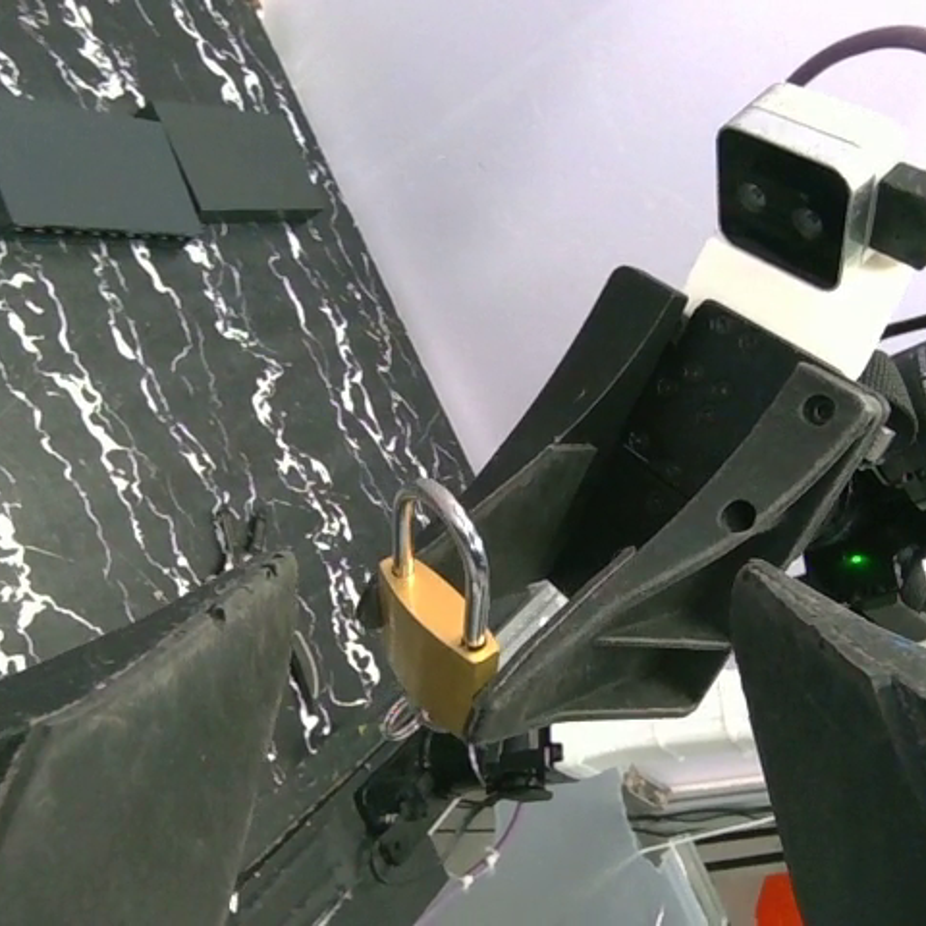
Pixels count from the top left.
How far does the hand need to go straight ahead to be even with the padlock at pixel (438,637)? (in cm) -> 0.6 centimeters.
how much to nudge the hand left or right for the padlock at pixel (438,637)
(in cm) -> Left: 1.6 centimeters.
